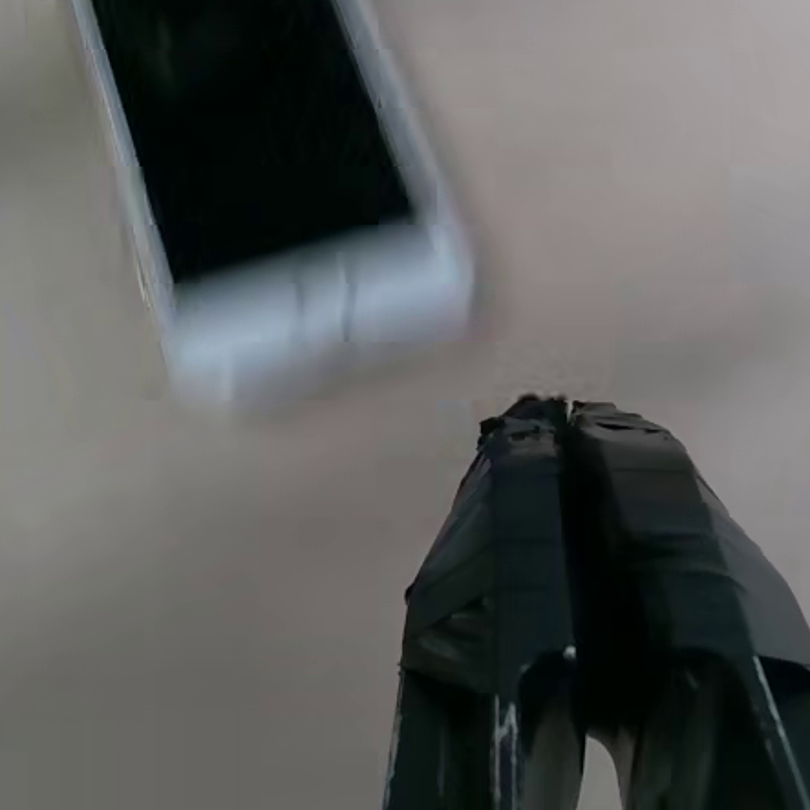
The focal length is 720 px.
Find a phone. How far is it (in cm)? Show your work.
Position in the image: (302, 251)
Edges: (121, 177), (408, 97)
Span in pixels = sqrt((408 - 121)^2 + (177 - 97)^2) = 298 px
Physical span ≈ 6.1 cm
Distance = focal length * physical span / span in pixels = 720 * 6.1 / 298 = 14.7 cm
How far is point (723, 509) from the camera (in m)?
0.070
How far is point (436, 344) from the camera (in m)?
0.147
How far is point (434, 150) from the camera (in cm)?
15.8
